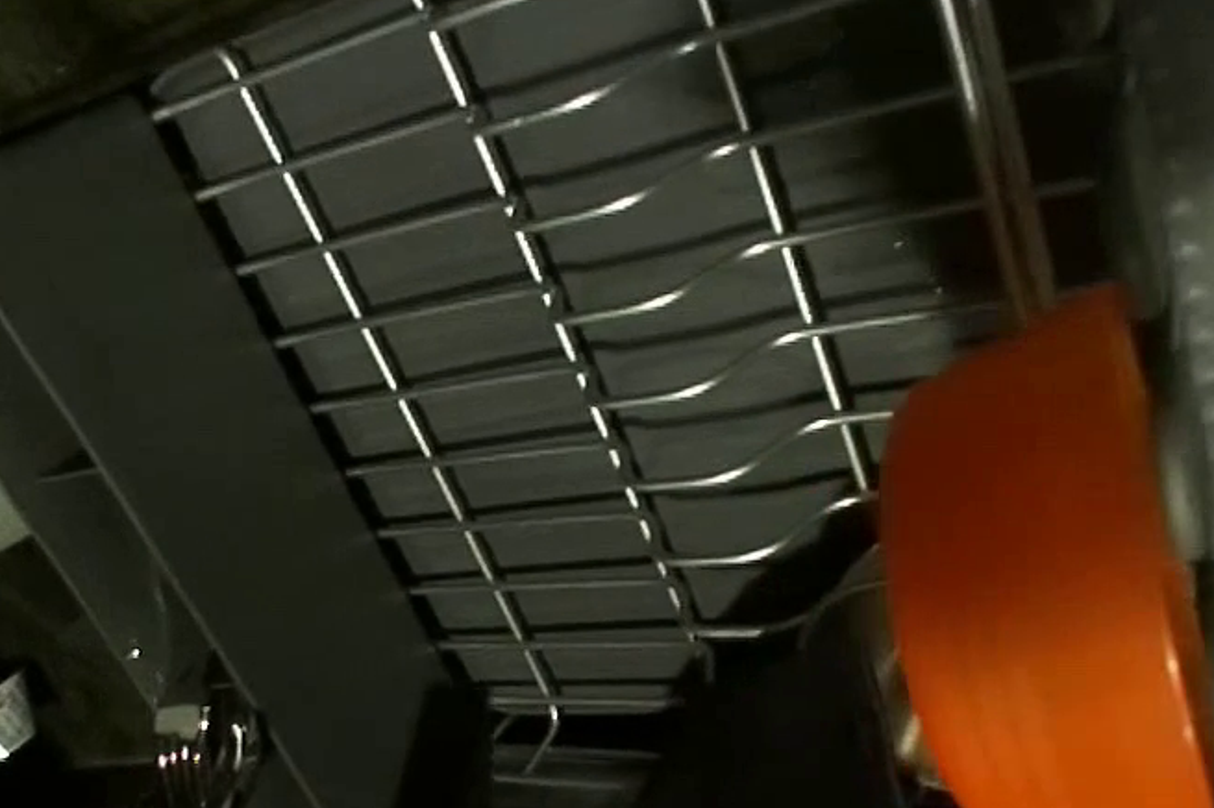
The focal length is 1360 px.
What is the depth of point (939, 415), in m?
0.262
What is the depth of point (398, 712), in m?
0.577
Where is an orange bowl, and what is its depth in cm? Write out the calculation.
Location: (1039, 579)
Edges: (897, 641), (1189, 574)
Size in pixels = sqrt((1189 - 897)^2 + (641 - 574)^2) = 300 px
True size: about 5.1 cm
Depth = focal length * true size / size in pixels = 1360 * 5.1 / 300 = 23.1 cm
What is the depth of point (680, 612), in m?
0.533
